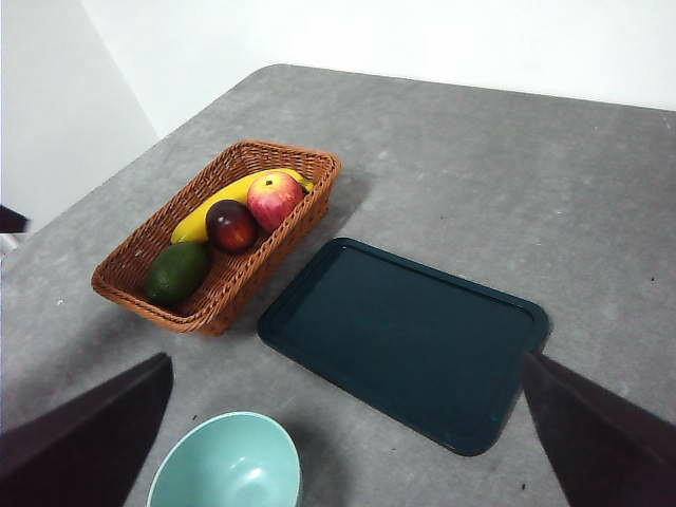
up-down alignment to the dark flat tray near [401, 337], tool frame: Down: 18.1 cm.
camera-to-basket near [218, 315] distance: 49.2 cm.
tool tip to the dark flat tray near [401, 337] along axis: 31.1 cm.
